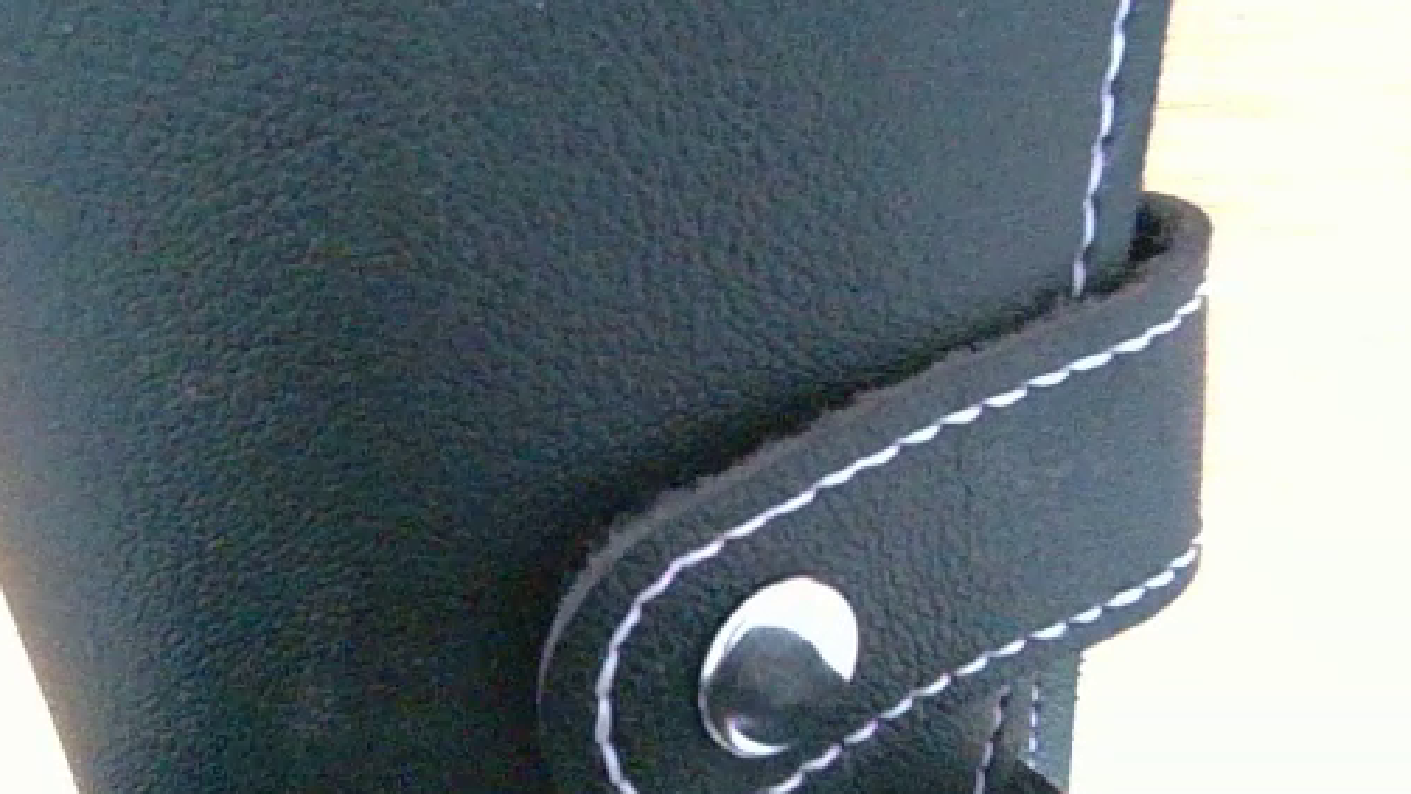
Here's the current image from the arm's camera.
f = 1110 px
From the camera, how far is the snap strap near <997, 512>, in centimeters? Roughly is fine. ~6 centimeters
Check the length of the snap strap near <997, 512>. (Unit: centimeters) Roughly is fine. ~4 centimeters
